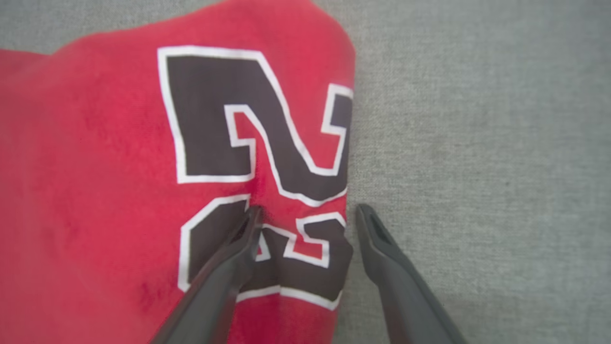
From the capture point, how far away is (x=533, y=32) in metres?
0.082

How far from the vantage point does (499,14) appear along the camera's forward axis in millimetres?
84

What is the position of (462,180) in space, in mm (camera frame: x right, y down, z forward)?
(55, 3, 81)

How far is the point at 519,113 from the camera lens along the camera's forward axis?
0.263ft

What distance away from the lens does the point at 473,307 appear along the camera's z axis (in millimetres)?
79

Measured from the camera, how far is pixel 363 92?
0.090 meters

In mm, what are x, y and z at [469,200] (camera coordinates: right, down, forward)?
(57, 10, 81)

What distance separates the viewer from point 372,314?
8.7 cm

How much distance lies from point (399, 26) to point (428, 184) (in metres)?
0.061

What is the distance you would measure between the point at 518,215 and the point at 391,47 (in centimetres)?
7.4

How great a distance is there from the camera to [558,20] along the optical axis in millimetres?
80

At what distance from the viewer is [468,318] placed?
8.0cm

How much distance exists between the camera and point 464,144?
0.269 ft

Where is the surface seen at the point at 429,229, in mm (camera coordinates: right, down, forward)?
(44, 20, 83)

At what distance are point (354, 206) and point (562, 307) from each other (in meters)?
0.077

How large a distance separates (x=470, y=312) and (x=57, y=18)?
0.797 ft

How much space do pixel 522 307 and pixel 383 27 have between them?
0.366 feet

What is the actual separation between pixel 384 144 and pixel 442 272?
0.049 meters
